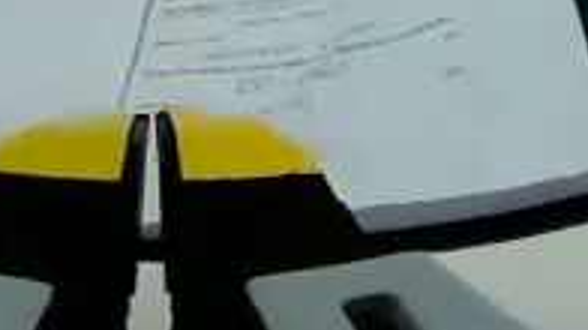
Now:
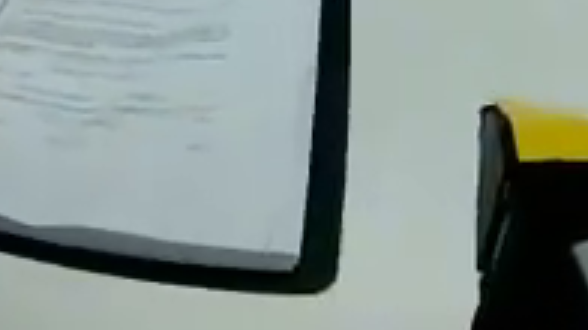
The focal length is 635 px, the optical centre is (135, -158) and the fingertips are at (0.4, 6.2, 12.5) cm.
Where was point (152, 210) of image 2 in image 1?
[425, 164]
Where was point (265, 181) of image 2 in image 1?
[549, 87]
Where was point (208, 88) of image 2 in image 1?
out of view
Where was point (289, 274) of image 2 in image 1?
out of view
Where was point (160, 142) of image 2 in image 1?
[405, 76]
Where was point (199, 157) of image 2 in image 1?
[460, 81]
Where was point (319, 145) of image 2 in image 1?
out of view
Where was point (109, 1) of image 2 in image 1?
out of view
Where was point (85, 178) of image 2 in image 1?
[326, 147]
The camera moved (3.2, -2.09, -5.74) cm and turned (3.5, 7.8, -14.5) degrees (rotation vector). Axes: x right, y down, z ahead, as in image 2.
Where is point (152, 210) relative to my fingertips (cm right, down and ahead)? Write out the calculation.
Match in image 1: (425, 164)
Lens distortion: too large to triangulate
Depth: about 22.4 cm
Right of the camera: about 0.7 cm
Down from the camera: about 14.8 cm
Offset = (right, down, depth) - fingertips = (0.7, 14.8, 22.4) - (0.4, 6.2, 12.5) = (0.3, 8.6, 9.9) cm
Would the fingertips close on that exact spot? no
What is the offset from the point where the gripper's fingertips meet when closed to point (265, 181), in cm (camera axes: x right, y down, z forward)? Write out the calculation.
Match in image 1: (549, 87)
Lens distortion: too large to triangulate
Depth: about 22.7 cm
Right of the camera: about 5.2 cm
Down from the camera: about 13.7 cm
Offset = (right, down, depth) - fingertips = (5.2, 13.7, 22.7) - (0.4, 6.2, 12.5) = (4.8, 7.5, 10.2) cm
Would the fingertips close on that exact spot? no
